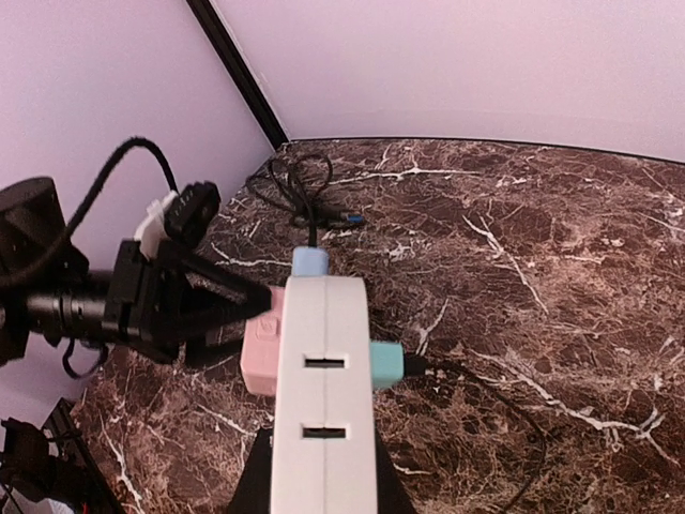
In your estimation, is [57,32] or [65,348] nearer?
[57,32]

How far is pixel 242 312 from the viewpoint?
0.214 metres

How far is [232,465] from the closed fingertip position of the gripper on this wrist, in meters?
0.310

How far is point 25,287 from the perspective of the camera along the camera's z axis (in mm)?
207

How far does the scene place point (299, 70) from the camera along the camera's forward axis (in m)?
0.640

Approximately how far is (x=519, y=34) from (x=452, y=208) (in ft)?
0.854

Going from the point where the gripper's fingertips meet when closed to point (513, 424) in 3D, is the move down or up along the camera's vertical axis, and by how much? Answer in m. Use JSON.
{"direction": "down", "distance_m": 0.088}

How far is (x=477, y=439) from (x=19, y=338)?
383 millimetres

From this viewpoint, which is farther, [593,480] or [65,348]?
[65,348]

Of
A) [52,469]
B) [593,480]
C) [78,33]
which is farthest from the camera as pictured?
[78,33]

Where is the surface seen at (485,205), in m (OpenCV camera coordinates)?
(0.194, -0.067, 0.436)

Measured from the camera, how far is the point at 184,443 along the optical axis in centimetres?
37.1

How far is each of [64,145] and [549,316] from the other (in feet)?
2.325

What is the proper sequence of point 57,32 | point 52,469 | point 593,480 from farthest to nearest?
point 57,32
point 52,469
point 593,480

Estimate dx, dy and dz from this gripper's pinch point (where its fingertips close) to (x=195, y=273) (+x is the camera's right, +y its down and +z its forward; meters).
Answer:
(-0.086, -0.042, 0.125)

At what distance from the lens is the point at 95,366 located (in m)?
0.541

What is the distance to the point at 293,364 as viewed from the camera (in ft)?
0.214

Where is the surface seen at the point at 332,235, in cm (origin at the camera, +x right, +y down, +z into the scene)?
(-0.1, -3.2, 51.2)

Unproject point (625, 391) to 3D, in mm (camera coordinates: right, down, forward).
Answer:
(251, 115, 231)

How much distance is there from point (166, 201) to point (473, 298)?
30.4 cm

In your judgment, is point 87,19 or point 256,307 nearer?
point 256,307

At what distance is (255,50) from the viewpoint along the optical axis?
0.653 m

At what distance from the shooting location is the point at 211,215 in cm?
29.3

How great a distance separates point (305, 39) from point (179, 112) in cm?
27.7

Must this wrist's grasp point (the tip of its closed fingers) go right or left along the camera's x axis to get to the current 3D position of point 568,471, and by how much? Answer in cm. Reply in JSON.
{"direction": "right", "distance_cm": 18.7}

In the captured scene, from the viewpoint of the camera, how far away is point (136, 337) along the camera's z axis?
0.620 feet

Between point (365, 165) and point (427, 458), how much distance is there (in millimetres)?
557
